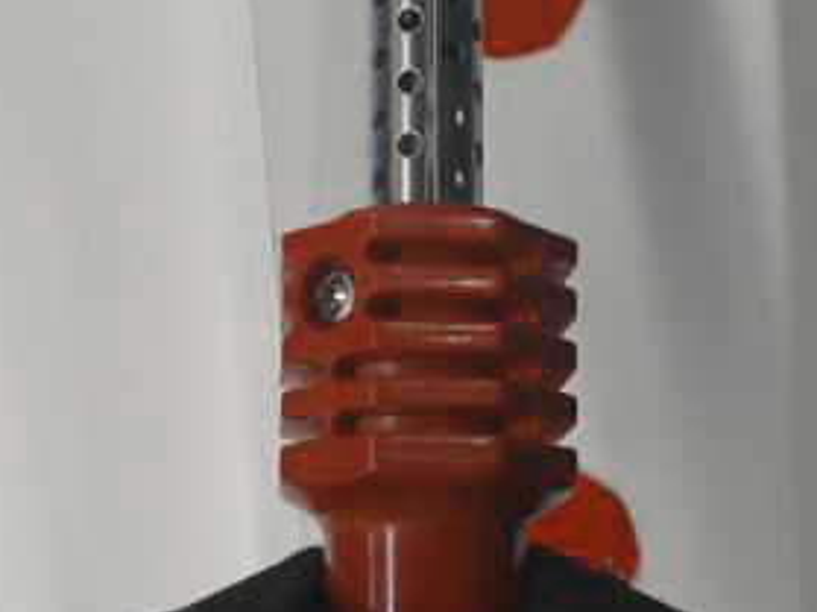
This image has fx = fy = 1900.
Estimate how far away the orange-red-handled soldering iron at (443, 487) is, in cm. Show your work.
Real size ≈ 2.2 cm
Edges: (285, 487), (566, 487)
Size in the image = 566 - 285 = 281 px
Distance from the camera = focal length · real size / size in the image = 1900 · 2.2 / 281 = 14.9 cm
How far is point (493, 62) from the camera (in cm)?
19.8
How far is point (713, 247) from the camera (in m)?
0.202
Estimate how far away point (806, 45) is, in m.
0.214
